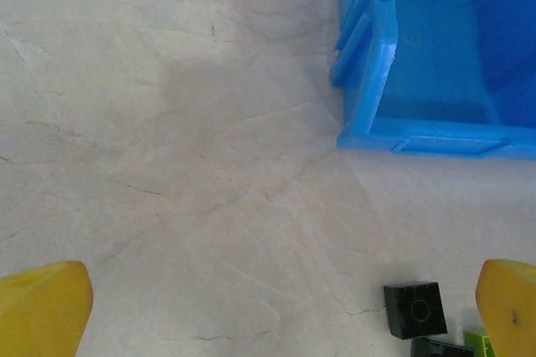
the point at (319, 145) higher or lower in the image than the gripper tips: higher
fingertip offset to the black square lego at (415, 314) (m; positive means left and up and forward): -0.088, -0.142, +0.106
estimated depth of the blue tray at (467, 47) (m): 0.343
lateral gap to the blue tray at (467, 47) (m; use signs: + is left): -0.168
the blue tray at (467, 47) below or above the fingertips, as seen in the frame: above
